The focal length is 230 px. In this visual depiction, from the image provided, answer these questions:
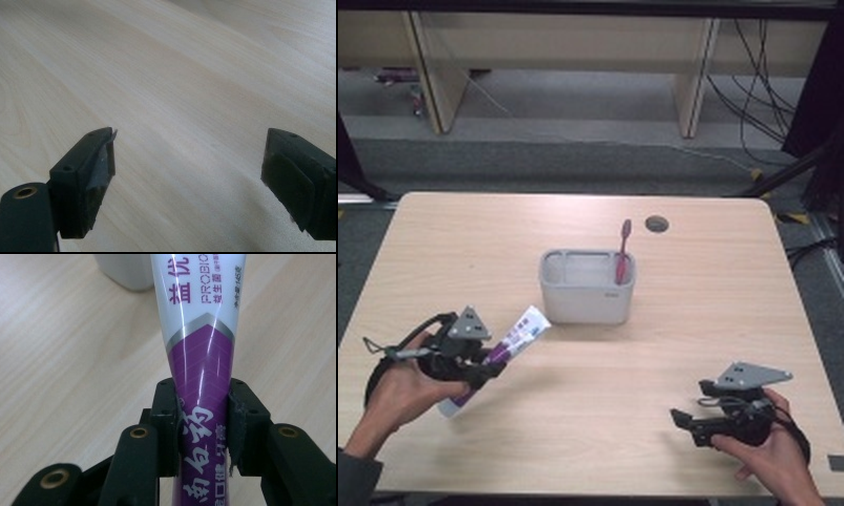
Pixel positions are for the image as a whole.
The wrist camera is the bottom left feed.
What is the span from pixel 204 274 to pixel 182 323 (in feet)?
0.065

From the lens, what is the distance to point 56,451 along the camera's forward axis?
0.174 metres

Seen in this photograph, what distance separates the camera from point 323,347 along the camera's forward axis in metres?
0.183

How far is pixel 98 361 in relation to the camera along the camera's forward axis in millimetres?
197

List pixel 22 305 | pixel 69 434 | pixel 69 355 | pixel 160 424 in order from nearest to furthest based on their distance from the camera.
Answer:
1. pixel 160 424
2. pixel 69 434
3. pixel 69 355
4. pixel 22 305

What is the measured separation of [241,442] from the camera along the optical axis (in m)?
0.073

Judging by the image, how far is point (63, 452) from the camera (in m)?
0.173

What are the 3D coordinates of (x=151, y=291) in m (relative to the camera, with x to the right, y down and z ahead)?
(-0.015, -0.085, 0.218)

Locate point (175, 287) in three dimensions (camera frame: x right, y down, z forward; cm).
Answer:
(0.3, -3.5, 8.5)

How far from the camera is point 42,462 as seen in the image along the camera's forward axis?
0.564 ft

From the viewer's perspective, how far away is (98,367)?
0.639 feet

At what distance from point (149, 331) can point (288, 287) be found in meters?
0.137

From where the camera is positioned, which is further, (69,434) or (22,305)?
(22,305)

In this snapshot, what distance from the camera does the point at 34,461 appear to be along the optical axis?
0.566ft

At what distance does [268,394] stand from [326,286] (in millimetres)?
125

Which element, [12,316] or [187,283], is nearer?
[187,283]

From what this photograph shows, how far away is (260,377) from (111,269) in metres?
0.161
